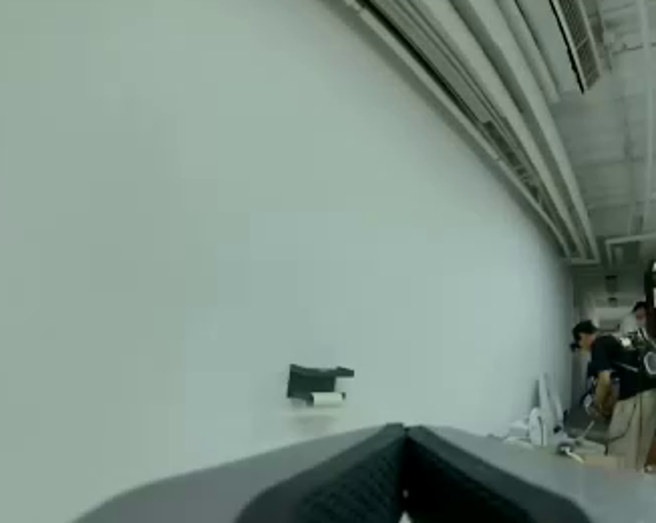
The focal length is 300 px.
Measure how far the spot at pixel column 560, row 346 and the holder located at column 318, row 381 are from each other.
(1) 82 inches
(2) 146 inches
2
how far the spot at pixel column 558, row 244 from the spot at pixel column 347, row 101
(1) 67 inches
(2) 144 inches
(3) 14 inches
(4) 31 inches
2
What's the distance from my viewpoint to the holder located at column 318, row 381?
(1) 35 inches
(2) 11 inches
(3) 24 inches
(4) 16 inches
1
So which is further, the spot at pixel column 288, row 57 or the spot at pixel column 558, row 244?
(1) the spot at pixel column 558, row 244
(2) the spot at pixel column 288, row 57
1
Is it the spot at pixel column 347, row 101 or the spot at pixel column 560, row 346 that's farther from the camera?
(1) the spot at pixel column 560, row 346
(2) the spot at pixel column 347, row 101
1
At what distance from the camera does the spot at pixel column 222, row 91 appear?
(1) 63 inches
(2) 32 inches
2
